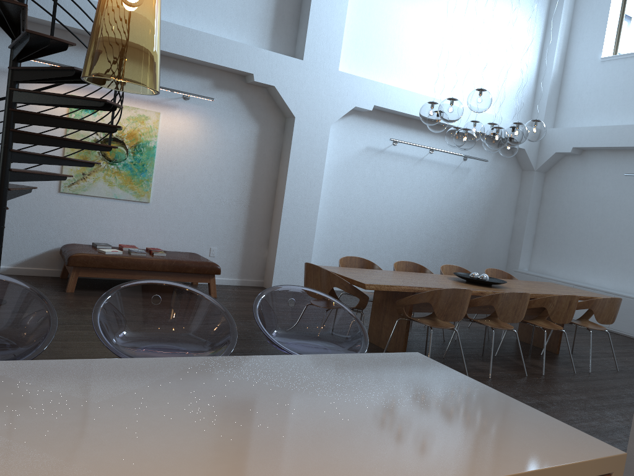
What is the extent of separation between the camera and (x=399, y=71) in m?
9.03

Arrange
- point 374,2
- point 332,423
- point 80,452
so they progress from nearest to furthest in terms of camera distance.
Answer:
point 80,452, point 332,423, point 374,2

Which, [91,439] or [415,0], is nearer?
[91,439]

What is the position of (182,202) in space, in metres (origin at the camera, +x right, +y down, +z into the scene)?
(-1.85, -0.49, 7.56)

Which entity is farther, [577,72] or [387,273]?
[577,72]

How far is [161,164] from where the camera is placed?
24.1 feet

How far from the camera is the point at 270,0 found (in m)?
7.79

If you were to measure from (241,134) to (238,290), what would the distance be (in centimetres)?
223

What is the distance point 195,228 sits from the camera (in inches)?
303

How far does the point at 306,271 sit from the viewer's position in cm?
517

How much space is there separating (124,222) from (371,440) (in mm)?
6470

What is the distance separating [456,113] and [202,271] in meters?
3.60

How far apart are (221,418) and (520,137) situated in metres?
5.11

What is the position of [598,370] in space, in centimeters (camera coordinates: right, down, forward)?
(312, 146, 608)

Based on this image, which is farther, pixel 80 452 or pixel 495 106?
pixel 495 106

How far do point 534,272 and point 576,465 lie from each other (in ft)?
32.1

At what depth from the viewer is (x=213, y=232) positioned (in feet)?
25.7

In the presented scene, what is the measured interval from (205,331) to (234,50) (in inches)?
233

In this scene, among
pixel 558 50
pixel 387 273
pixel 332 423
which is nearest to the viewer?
pixel 332 423

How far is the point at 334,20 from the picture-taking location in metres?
7.99

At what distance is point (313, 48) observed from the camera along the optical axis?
7889mm

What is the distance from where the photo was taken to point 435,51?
30.6 ft

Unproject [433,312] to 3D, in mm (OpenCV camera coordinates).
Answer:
(1248, 795, 5903)
